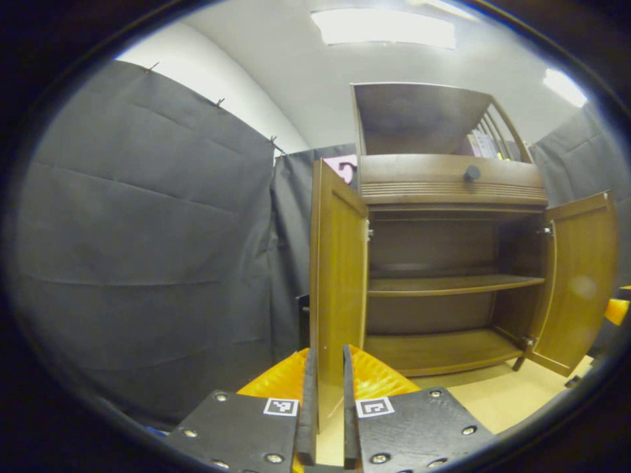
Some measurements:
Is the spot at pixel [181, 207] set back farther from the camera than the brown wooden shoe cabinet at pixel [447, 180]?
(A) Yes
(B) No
A
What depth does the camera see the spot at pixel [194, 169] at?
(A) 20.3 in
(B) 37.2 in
B
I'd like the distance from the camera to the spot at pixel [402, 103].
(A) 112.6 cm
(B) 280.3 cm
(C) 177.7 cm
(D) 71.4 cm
D
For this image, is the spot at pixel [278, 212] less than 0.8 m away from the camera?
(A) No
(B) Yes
A
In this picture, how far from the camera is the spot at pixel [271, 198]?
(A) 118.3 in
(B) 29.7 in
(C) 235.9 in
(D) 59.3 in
D
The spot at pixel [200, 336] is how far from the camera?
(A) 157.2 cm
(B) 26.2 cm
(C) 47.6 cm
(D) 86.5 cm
D
